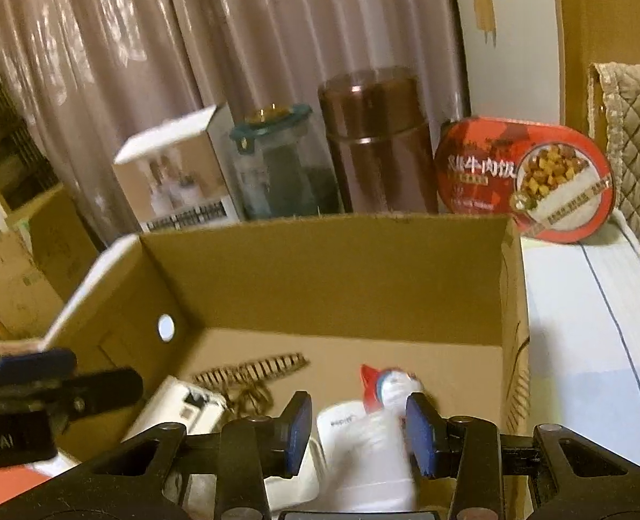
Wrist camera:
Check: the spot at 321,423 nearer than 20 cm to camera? No
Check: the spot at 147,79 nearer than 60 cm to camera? No
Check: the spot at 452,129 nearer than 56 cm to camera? Yes
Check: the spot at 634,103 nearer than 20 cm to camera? No
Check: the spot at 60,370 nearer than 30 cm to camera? Yes
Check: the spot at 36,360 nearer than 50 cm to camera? Yes
